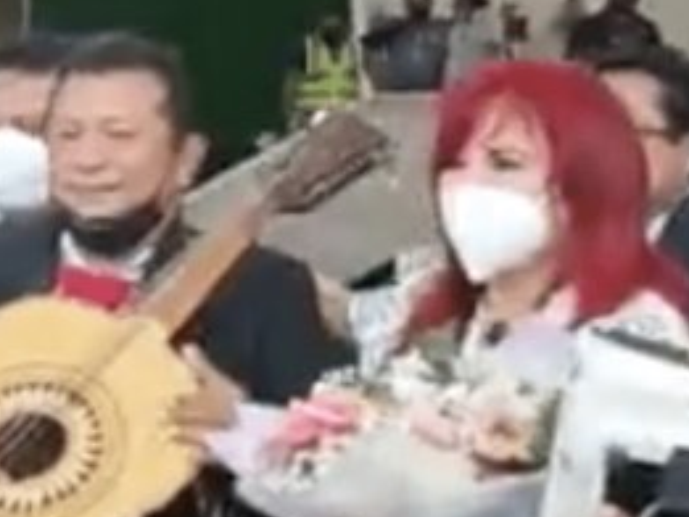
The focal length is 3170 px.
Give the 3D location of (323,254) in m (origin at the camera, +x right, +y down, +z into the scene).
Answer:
(-0.08, -0.01, 11.72)

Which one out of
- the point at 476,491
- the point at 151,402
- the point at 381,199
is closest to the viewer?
the point at 476,491

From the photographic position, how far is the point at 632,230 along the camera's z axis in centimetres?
297

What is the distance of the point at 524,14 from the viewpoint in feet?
47.2

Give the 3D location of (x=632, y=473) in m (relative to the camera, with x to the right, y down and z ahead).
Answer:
(0.22, 0.16, 2.39)

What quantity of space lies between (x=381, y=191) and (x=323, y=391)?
9.07 metres

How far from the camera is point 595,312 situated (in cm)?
291

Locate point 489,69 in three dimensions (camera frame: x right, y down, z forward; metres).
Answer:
(0.14, -0.18, 3.01)

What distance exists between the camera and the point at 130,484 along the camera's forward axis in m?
3.27

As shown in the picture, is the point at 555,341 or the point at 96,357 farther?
the point at 96,357

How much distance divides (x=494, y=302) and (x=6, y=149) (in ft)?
6.32

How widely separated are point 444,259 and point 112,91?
1.93 feet

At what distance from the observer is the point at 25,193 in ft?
15.5

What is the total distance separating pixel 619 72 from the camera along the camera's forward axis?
4826mm

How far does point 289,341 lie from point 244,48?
11.5m

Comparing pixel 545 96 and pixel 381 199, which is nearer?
pixel 545 96

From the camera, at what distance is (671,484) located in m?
2.35

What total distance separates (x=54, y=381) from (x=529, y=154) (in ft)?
2.22

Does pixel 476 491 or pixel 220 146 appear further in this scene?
pixel 220 146

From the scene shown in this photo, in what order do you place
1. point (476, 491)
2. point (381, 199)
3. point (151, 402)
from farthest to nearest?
point (381, 199) > point (151, 402) > point (476, 491)

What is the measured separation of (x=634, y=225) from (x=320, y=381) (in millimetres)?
470

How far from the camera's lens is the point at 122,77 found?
3.61 meters

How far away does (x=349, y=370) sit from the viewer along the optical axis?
3.21 m
